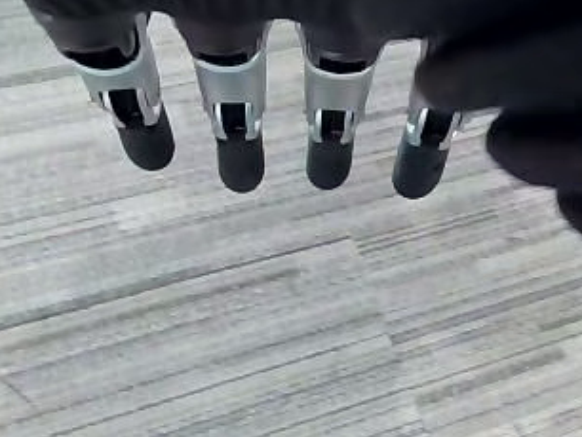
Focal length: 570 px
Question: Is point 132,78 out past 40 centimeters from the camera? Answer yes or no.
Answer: no

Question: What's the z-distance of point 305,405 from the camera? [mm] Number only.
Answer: 566

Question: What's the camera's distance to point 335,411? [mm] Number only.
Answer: 564

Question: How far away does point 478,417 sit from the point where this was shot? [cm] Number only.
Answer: 56.3

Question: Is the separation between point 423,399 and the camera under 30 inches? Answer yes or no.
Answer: yes

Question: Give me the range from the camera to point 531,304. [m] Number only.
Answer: 0.603

